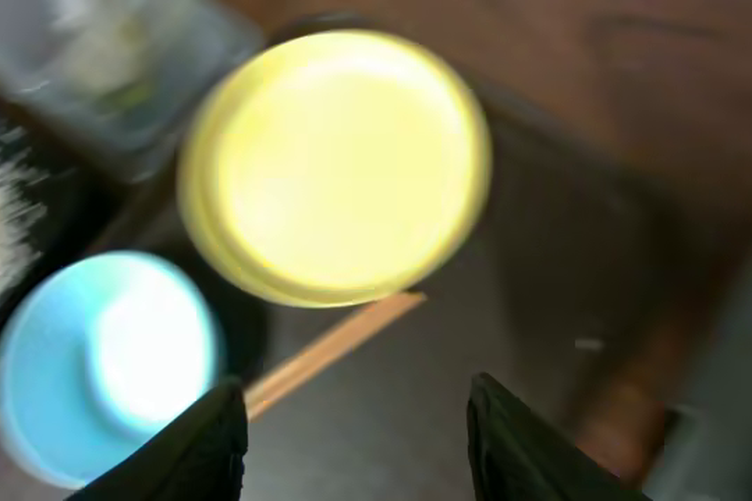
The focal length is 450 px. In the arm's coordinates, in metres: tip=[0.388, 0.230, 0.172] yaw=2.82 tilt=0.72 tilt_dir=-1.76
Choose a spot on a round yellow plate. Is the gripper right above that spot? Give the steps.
Round yellow plate: at (334, 159)
Spot straight below the gripper: (383, 394)
Error right in the image ≈ -0.031 m
Error up in the image ≈ 0.149 m
Image right, in the arm's axes = (cos(yaw), sin(yaw)) = (cos(2.82), sin(2.82)) = (-0.949, 0.316)
Image up, in the arm's axes = (-sin(yaw), cos(yaw)) = (-0.316, -0.949)
Move = error right × image right + error up × image up = -0.031 × (-0.949, 0.316) + 0.149 × (-0.316, -0.949) = (-0.018, -0.151) m
New position = tip + move = (0.388, 0.230) + (-0.018, -0.151) = (0.370, 0.079) m
Distance to move = √((-0.018)² + (-0.151)²) = 0.152 m
Lined up (within 0.02 m)? 0.152 ≥ 0.02, so no
